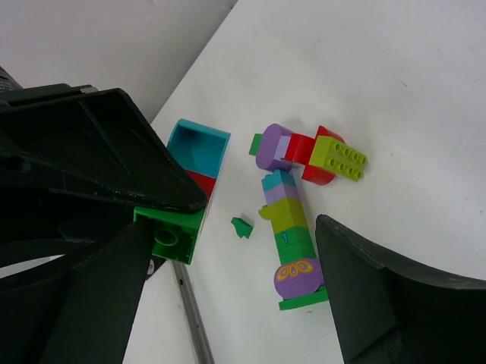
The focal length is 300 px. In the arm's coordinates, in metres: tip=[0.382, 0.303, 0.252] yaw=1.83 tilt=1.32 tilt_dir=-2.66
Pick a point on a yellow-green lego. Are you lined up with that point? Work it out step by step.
Yellow-green lego: pixel (332, 155)
Spot straight below the gripper: (380, 260)
Gap right in the picture ≈ -0.010 m
Gap up in the picture ≈ 0.099 m
Picture right, in the arm's axes = (cos(yaw), sin(yaw)) = (cos(1.83), sin(1.83)) = (-0.256, 0.967)
Picture up, in the arm's axes = (-sin(yaw), cos(yaw)) = (-0.967, -0.256)
Move = gap right * picture right + gap up * picture up = -0.010 * (-0.256, 0.967) + 0.099 * (-0.967, -0.256) = (-0.093, -0.035) m
New position = tip + move = (0.382, 0.303) + (-0.093, -0.035) = (0.289, 0.268) m
Length of the move = sqrt((-0.093)^2 + (-0.035)^2) = 0.099 m
Lined up (within 0.02 m)? 0.099 >= 0.02, so no
